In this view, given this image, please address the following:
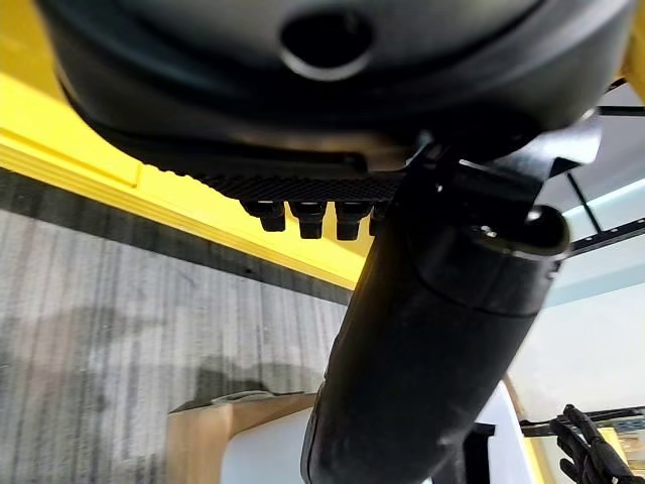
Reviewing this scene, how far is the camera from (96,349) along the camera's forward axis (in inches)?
18.50

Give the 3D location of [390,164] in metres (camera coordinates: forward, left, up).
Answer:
(0.062, -0.011, 0.018)

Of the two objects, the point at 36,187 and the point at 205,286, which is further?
the point at 205,286

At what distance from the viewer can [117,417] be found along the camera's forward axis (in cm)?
45.7

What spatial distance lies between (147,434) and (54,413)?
0.13 m

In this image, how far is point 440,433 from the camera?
79 millimetres

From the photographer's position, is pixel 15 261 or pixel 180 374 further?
pixel 180 374

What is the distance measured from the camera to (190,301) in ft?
1.99

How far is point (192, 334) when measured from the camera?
1.914ft

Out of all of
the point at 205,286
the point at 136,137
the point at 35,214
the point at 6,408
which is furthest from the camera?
the point at 205,286

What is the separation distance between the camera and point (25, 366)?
40.6 cm

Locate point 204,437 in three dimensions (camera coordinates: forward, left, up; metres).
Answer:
(0.487, 0.212, -0.287)

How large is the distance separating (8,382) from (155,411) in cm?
19.1

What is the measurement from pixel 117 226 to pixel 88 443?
346 millimetres

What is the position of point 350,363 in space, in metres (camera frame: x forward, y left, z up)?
(0.079, -0.003, -0.028)

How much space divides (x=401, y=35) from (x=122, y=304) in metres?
0.61

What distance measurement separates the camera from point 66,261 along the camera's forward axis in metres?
0.48

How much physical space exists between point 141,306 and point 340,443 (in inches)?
22.35

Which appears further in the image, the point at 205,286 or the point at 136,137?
the point at 205,286

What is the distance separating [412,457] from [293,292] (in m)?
0.75

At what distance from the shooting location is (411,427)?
0.08 meters

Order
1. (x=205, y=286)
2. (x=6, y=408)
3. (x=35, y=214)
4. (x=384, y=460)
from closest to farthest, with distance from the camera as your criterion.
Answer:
1. (x=384, y=460)
2. (x=6, y=408)
3. (x=35, y=214)
4. (x=205, y=286)

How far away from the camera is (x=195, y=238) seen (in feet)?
2.19
